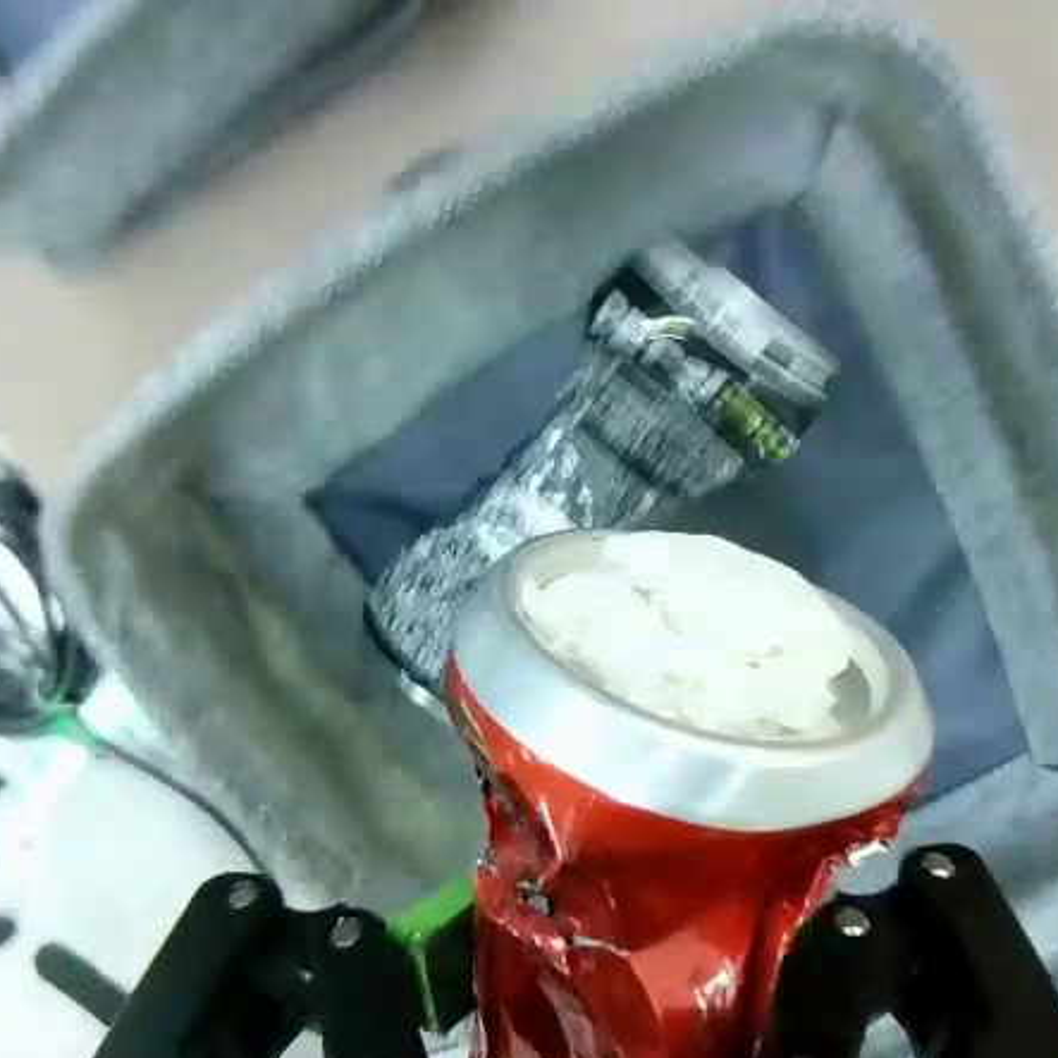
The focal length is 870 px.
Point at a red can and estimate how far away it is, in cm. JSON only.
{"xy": [662, 853], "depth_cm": 9.9}
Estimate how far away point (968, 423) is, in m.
0.22
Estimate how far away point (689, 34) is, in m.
0.19
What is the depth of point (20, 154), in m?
0.12
